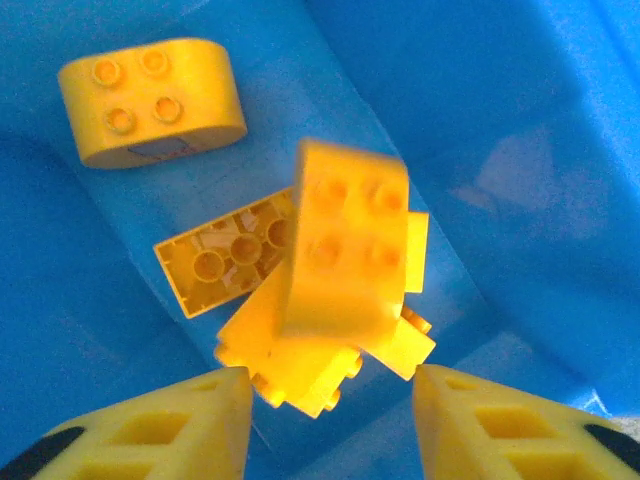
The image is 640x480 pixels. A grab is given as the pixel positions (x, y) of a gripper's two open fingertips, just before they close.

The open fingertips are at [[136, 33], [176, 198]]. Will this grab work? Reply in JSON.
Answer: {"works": true}

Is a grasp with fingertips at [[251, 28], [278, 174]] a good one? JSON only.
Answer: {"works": false, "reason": "slips"}

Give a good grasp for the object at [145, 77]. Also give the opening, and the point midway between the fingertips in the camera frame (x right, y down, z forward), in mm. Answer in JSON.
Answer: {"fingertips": [[137, 34], [194, 192]], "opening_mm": 67, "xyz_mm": [-65, -52, 160]}

